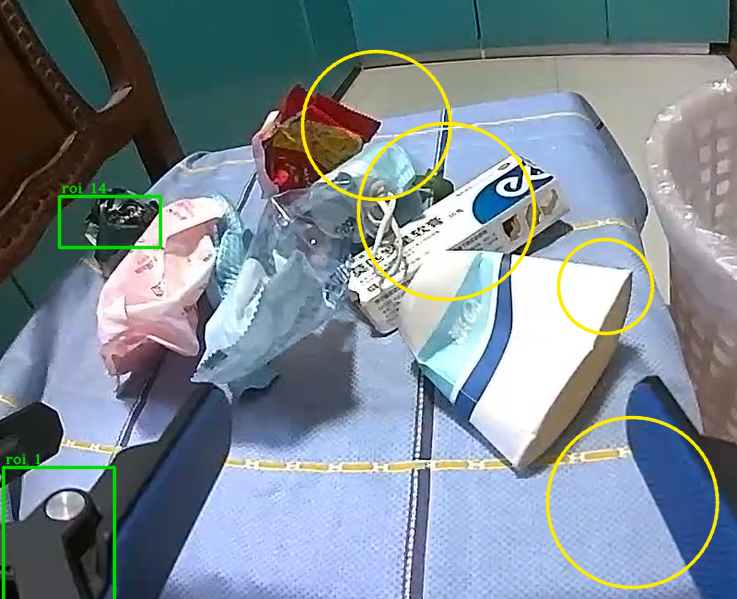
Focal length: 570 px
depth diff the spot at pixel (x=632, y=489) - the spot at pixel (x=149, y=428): -9.5 cm
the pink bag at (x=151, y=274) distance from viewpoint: 30.8 cm
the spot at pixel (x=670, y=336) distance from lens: 24.7 cm
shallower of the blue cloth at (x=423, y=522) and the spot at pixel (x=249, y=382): the blue cloth at (x=423, y=522)
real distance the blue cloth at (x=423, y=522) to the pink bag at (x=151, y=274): 20.0 cm
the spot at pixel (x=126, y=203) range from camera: 40.9 cm
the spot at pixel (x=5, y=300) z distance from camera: 64.8 cm
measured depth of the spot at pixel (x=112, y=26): 45.3 cm
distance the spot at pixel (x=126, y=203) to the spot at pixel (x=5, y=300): 39.1 cm
